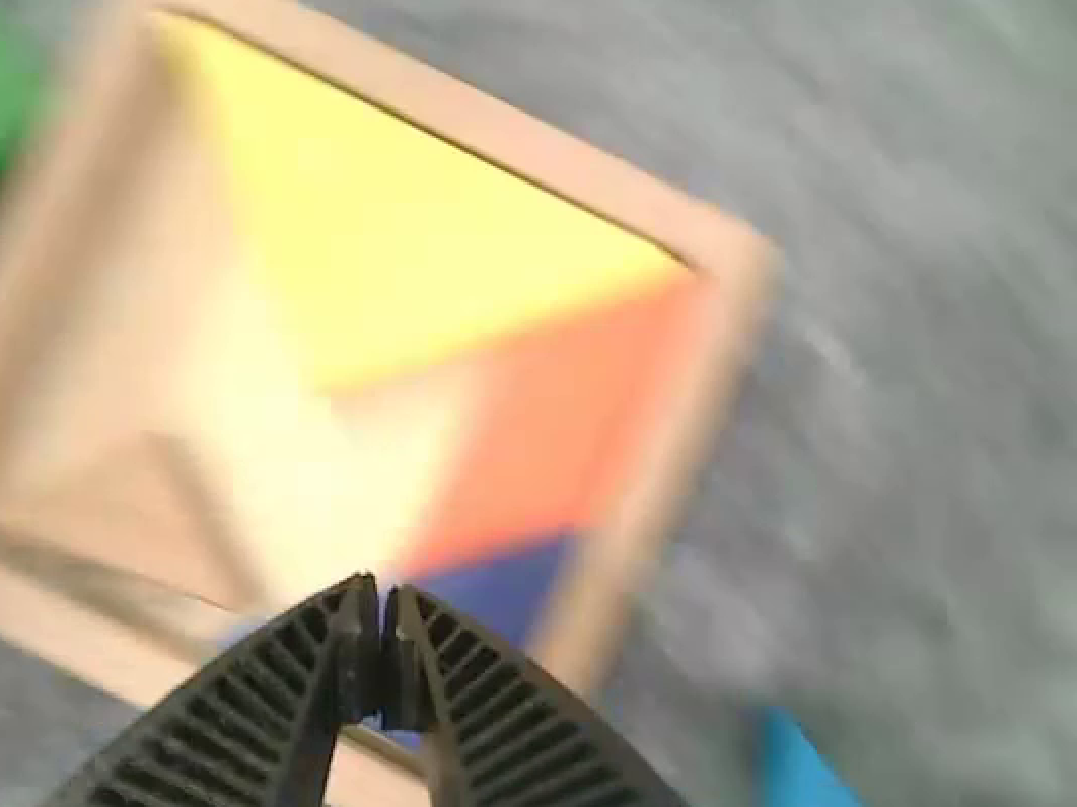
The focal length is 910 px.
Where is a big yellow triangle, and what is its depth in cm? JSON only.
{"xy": [402, 250], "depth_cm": 16.0}
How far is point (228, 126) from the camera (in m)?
0.160
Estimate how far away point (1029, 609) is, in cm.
17.0
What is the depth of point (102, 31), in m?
0.165
